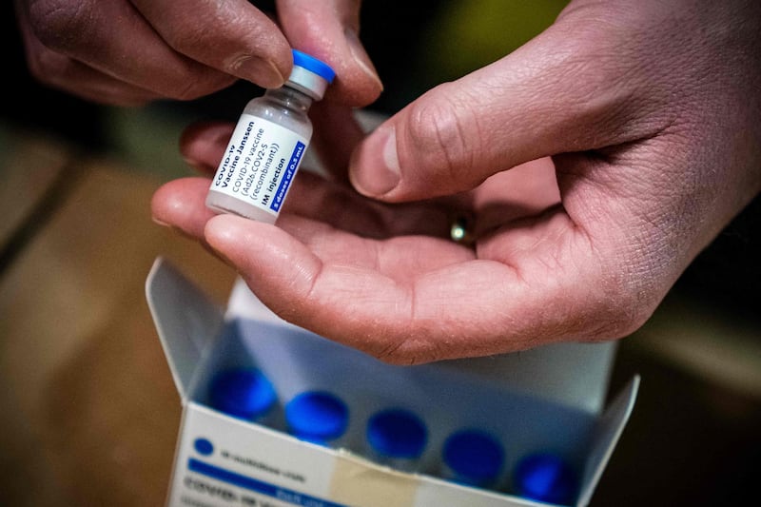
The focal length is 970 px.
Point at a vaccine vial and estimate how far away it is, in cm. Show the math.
Position in the image: (269, 145)
Edge pixels: (233, 211), (315, 59)
Size in pixels = √((315 - 233)² + (211 - 59)²) = 173 px
Physical size ≈ 3.5 cm
Distance from the camera = focal length · physical size / size in pixels = 970 · 3.5 / 173 = 19.6 cm
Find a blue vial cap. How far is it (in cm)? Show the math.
Position in the image: (242, 393)
Edge pixels: (210, 388), (276, 398)
Size in pixels = √((276 - 210)² + (398 - 388)²) = 67 px
Physical size ≈ 1.5 cm
Distance from the camera = focal length · physical size / size in pixels = 970 · 1.5 / 67 = 21.7 cm
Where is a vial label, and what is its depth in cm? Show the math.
Position in the image: (260, 163)
Edge pixels: (243, 200), (277, 124)
Size in pixels = √((277 - 243)² + (200 - 124)²) = 83 px
Physical size ≈ 1.7 cm
Distance from the camera = focal length · physical size / size in pixels = 970 · 1.7 / 83 = 19.9 cm
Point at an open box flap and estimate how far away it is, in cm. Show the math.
Position in the image: (182, 320)
Edge pixels: (166, 261), (185, 398)
Size in pixels = √((185 - 166)² + (398 - 261)²) = 138 px
Physical size ≈ 3.1 cm
Distance from the camera = focal length · physical size / size in pixels = 970 · 3.1 / 138 = 21.8 cm
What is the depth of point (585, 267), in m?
0.190
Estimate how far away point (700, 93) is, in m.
0.189
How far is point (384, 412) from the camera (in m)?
0.229
